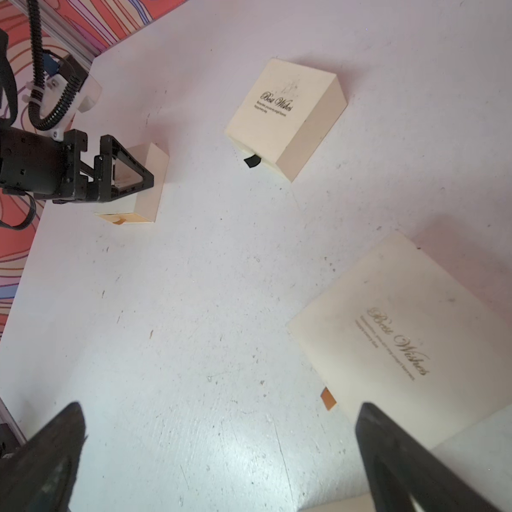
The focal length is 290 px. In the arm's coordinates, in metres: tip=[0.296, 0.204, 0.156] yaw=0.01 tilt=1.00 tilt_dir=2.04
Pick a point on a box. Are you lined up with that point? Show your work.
Box: pixel (294, 103)
Spot straight below the gripper: (325, 402)
Error right in the image: about 0.008 m, after correcting for the viewing angle (in raw pixels, the point is left of the landing spot)
Error up in the image: about 0.222 m
Image right, in the arm's axes = (cos(yaw), sin(yaw)) = (cos(0.01), sin(0.01)) = (1.000, 0.010)
Image up, in the arm's axes = (-sin(yaw), cos(yaw)) = (-0.010, 1.000)
Move = error right * image right + error up * image up = 0.008 * (1.000, 0.010) + 0.222 * (-0.010, 1.000) = (0.006, 0.222) m
Goal = tip + move = (0.296, 0.204) + (0.006, 0.222) = (0.302, 0.426) m
Distance to move = sqrt(0.006^2 + 0.222^2) = 0.222 m
Lined up (within 0.02 m)? 0.222 >= 0.02, so no
